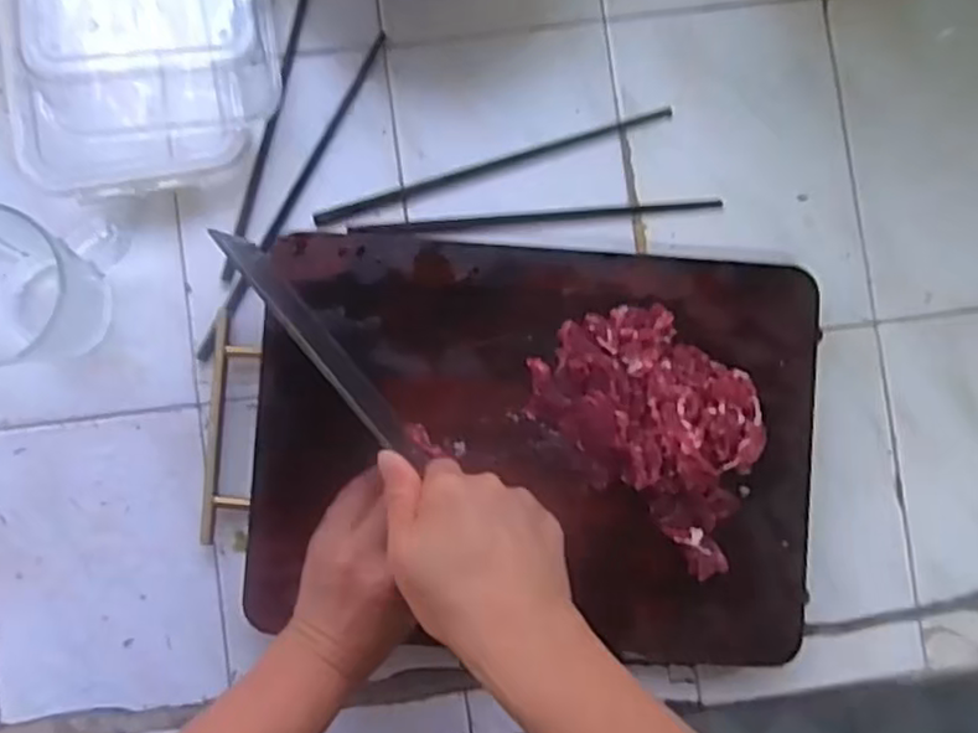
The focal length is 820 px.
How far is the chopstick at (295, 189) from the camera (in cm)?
53.4
